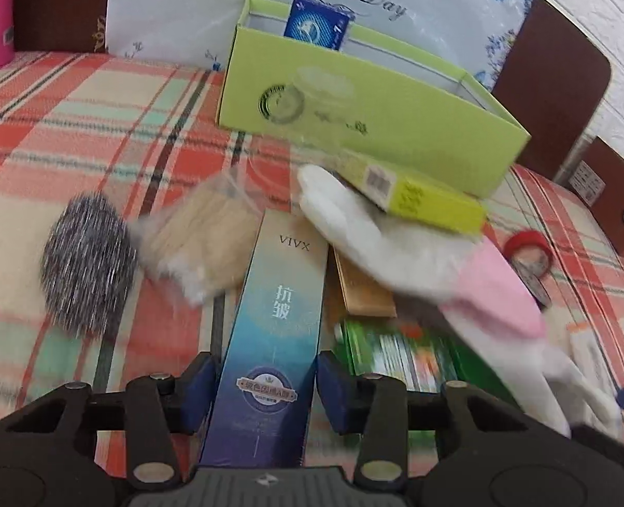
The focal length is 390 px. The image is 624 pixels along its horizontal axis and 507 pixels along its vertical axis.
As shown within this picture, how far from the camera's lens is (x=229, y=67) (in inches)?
10.22

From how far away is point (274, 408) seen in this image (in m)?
0.12

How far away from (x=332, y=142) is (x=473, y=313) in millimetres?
191

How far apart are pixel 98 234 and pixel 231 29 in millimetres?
328

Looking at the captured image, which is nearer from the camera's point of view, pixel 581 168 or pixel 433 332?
pixel 433 332

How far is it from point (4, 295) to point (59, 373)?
0.05m

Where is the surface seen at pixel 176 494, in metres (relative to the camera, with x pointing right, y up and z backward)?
(-0.021, -0.039, -0.051)

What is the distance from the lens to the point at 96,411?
79 millimetres

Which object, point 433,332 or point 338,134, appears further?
point 338,134

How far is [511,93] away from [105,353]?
552 mm

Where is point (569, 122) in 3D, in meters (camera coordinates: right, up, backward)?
(0.415, 0.208, -0.486)

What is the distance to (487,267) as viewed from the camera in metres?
0.21

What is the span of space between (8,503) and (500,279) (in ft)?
0.78

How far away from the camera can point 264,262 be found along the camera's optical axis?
184 mm

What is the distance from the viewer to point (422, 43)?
403mm

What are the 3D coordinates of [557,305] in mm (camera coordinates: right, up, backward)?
(237, -46, -313)

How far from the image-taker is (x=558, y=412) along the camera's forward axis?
0.546 ft

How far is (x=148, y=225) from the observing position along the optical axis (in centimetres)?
20.4

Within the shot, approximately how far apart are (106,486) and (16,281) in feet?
0.52

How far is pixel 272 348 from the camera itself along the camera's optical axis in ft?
0.46

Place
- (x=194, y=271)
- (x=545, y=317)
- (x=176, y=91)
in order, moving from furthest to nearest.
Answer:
(x=176, y=91), (x=545, y=317), (x=194, y=271)

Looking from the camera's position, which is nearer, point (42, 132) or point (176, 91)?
point (42, 132)

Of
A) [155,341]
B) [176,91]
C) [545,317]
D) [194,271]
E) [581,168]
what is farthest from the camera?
[581,168]
